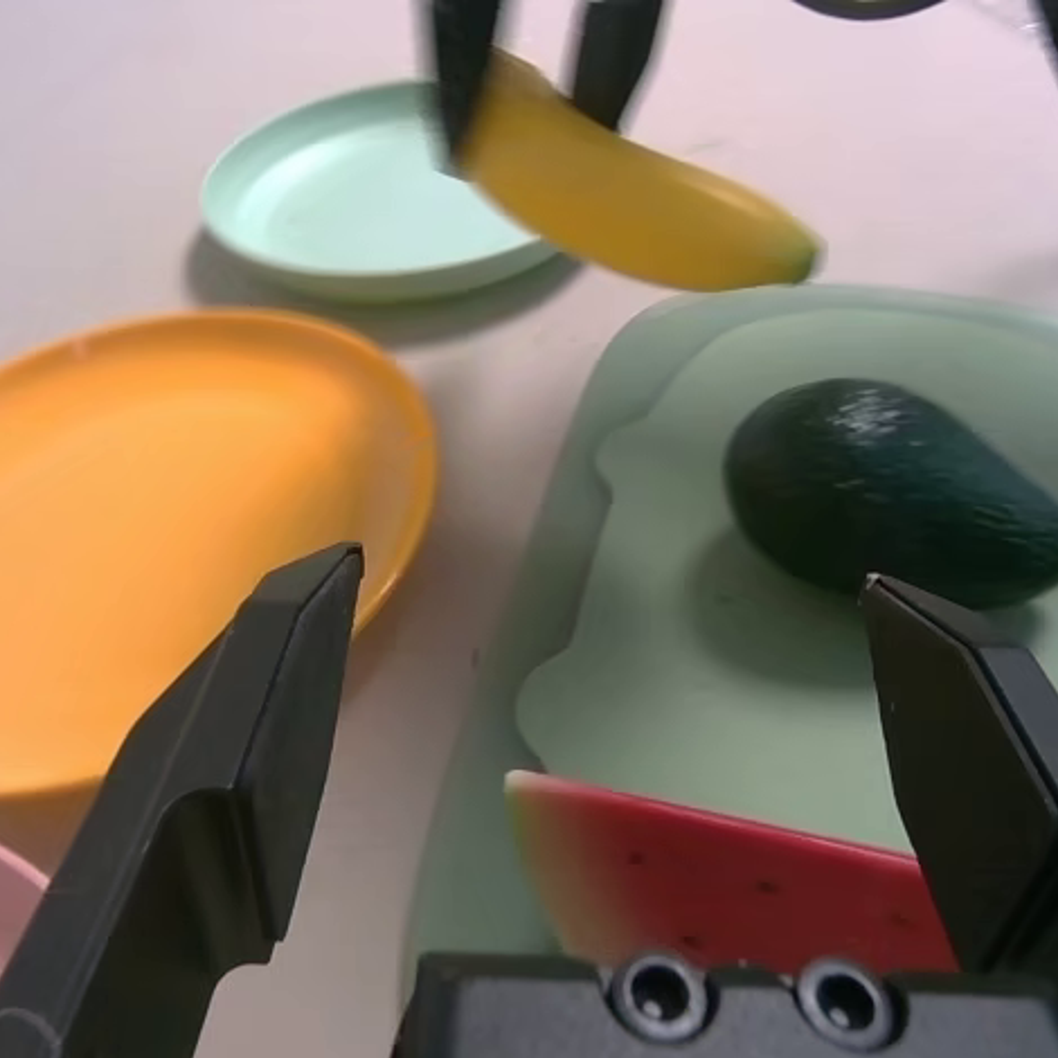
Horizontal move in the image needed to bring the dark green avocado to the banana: left.
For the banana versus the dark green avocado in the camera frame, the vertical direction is up.
